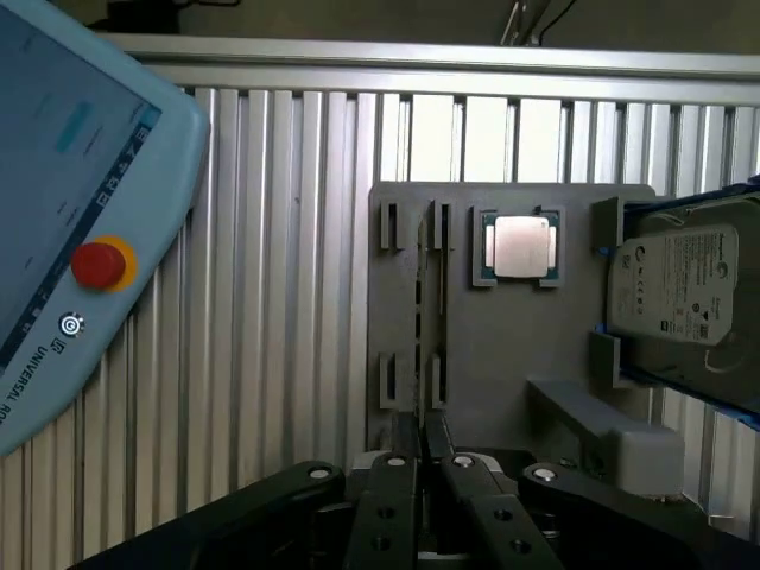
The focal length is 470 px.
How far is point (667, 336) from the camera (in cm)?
26.4
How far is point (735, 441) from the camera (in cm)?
35.1
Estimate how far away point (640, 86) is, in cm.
34.4
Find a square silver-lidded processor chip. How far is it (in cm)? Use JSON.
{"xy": [520, 236], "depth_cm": 32.4}
